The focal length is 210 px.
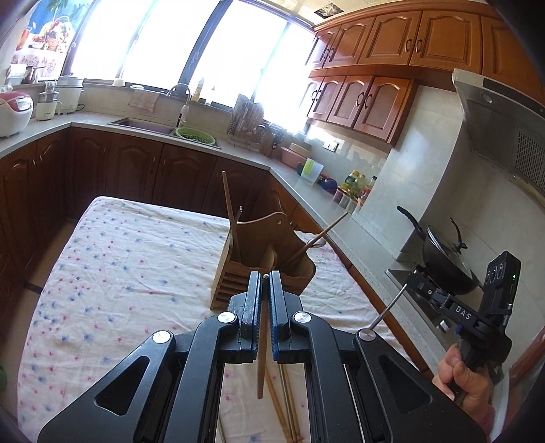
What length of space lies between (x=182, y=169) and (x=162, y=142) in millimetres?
212

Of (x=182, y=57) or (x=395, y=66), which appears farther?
(x=182, y=57)

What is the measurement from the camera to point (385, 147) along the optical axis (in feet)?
3.46

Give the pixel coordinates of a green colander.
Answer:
(195, 135)

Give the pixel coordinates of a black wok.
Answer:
(446,259)

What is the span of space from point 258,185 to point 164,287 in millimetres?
1134

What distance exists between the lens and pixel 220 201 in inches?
54.13

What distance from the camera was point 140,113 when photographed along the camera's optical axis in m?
1.33

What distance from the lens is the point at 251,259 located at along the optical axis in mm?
353

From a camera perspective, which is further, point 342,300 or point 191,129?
point 191,129

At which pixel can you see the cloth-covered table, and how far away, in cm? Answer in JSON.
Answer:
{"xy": [119, 273], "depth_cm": 31.0}

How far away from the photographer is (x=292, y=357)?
0.214 ft

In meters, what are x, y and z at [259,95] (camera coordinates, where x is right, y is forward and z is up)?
(-0.026, 1.577, 1.111)

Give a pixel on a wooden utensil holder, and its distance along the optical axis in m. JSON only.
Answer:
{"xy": [269, 259], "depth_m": 0.324}

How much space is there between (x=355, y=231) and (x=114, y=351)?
94.2 cm

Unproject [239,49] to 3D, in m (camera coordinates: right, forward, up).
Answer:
(-0.189, 1.298, 1.454)

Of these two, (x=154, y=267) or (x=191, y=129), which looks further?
(x=191, y=129)

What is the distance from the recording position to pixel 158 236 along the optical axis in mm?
443

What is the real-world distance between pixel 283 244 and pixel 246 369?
0.717 ft

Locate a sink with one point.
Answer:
[143, 124]

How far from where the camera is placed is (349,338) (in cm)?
6.7

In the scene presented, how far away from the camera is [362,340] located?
0.201ft

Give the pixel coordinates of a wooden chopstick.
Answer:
(262, 358)
